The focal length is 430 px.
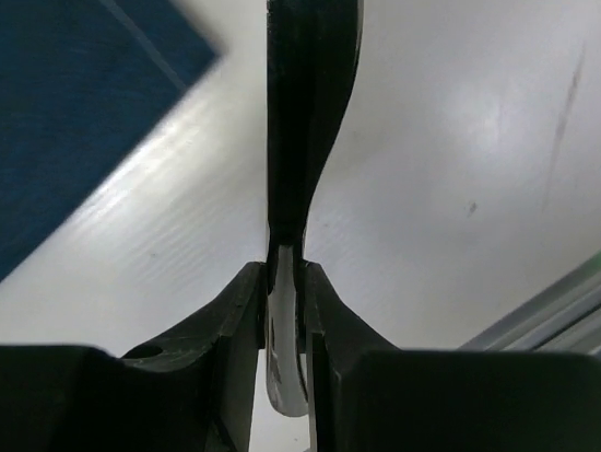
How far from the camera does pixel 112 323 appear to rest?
0.197 metres

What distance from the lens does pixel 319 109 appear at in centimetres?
10.6

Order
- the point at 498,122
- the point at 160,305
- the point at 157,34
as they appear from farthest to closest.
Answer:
1. the point at 160,305
2. the point at 498,122
3. the point at 157,34

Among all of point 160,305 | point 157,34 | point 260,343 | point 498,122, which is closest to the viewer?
point 260,343

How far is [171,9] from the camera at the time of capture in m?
0.149

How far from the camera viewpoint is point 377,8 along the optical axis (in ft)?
0.512

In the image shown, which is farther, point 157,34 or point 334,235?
point 334,235

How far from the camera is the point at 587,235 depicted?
0.649 ft

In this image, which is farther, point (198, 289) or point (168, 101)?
point (198, 289)

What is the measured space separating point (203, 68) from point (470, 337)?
0.175 metres

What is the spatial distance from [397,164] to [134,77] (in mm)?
108

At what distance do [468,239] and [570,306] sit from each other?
0.070m

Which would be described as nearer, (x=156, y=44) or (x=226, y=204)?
(x=156, y=44)

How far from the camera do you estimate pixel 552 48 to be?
16.6cm

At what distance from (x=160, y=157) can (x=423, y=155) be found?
0.108 metres

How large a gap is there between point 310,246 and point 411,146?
6.0 centimetres

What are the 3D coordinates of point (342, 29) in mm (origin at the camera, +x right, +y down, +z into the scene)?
(9, -44, 95)

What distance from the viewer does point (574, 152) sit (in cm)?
18.2

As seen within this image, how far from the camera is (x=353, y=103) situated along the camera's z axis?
16.8 cm

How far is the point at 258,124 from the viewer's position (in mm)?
169

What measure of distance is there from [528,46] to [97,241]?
19.2 centimetres

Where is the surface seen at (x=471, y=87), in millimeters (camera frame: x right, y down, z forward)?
(68, -55, 169)

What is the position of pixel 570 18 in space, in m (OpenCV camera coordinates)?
(0.104, -0.080, 0.162)
